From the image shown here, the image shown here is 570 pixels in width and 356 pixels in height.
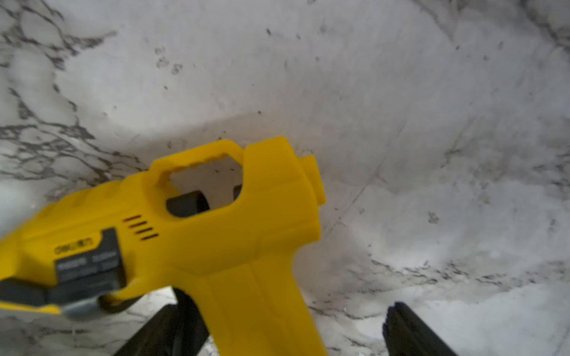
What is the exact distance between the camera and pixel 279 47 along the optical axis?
0.090m

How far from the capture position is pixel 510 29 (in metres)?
0.094

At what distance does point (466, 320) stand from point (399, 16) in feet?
0.461

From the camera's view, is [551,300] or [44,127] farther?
[551,300]

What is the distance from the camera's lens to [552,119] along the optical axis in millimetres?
105

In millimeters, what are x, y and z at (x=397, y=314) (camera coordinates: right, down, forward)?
(40, 45, 90)

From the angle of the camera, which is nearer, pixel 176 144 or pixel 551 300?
pixel 176 144

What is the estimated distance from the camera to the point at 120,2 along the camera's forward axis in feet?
0.269

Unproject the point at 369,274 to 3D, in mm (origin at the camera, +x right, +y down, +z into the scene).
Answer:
(40, 42, 119)

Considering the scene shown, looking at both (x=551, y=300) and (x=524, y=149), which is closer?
(x=524, y=149)

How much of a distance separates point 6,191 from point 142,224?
7.0 cm

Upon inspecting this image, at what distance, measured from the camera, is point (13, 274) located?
0.223 feet

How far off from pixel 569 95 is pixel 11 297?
0.659 ft

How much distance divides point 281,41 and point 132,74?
0.172ft

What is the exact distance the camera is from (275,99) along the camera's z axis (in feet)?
0.309

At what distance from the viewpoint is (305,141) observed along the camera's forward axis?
0.099m

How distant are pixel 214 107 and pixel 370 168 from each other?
6.5 centimetres

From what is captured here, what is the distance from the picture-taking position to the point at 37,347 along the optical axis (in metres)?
0.114

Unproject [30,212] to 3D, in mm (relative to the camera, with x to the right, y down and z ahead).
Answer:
(-98, 12, 98)

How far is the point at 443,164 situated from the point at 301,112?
0.212 feet

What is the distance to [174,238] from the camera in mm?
68
